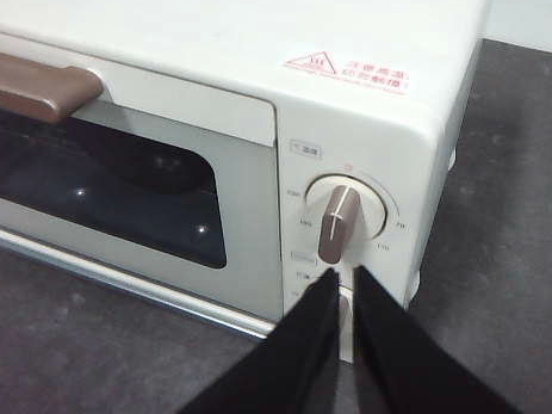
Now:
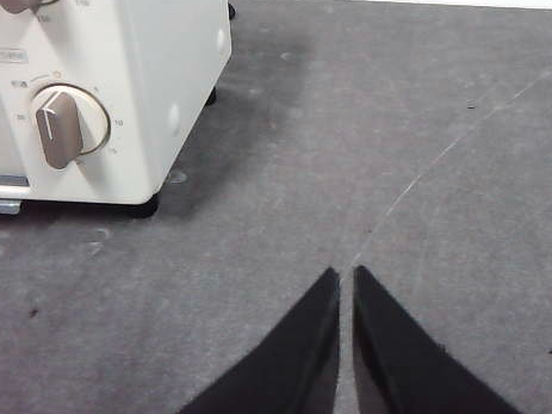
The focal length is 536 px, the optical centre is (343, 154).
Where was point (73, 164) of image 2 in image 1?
hidden
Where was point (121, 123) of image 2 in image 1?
hidden
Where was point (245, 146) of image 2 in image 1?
[457, 273]
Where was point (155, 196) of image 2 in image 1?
hidden
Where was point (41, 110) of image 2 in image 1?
hidden
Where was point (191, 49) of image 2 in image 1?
[436, 204]
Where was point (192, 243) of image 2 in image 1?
hidden
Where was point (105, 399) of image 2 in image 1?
out of view
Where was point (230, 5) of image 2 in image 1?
hidden
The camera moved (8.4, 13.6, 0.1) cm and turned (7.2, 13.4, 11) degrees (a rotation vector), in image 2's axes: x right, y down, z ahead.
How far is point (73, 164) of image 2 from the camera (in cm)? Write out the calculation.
In image 1: hidden, so can't triangulate
Depth by eye ≈ 27.5 cm
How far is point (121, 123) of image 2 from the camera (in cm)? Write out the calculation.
In image 1: hidden, so can't triangulate
Depth by eye ≈ 26.3 cm
